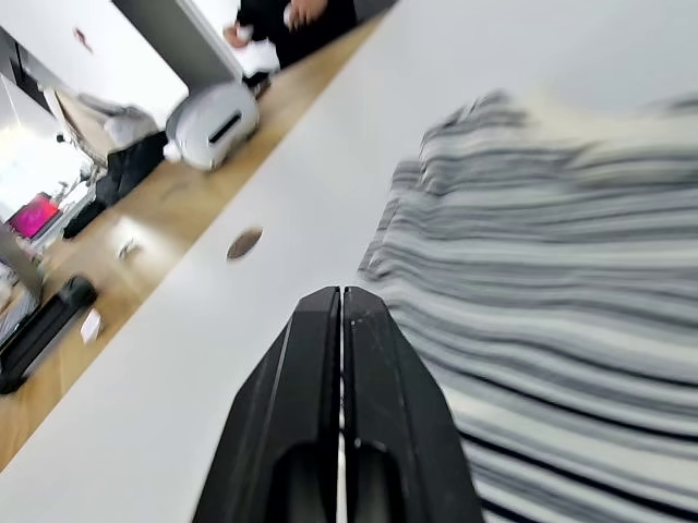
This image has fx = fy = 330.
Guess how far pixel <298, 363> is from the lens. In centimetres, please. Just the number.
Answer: 6.4
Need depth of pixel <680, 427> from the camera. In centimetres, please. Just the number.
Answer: 9.5
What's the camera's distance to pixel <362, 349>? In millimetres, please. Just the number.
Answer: 67
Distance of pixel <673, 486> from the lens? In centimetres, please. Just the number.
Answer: 9.0
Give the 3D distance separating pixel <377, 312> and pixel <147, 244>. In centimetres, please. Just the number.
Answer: 61.0
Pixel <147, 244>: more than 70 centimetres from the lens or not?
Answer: no
